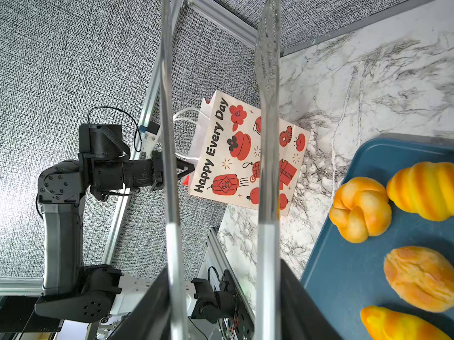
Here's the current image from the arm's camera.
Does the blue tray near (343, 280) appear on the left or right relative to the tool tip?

Pretty sure it's right.

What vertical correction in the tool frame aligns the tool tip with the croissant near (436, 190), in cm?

Move 3.7 cm down.

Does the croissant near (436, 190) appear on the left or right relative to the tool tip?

Pretty sure it's right.

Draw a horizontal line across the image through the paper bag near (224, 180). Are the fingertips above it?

No.

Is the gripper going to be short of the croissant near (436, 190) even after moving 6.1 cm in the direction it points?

yes

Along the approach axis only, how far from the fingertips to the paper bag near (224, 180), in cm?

Something like 28.6 cm.

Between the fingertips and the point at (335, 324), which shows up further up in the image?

In the image, the fingertips appear further up.

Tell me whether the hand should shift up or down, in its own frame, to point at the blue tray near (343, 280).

Move the gripper down.

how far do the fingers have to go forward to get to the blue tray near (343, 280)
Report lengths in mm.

The blue tray near (343, 280): 151 mm.

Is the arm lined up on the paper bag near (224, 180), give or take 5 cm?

no

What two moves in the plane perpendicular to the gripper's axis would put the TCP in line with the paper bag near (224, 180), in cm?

Shift 0.2 cm left and 11.9 cm down.

